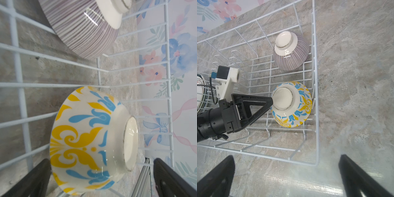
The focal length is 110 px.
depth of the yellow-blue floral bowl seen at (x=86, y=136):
9 cm
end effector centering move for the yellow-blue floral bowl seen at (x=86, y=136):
1 cm to the left, 2 cm up
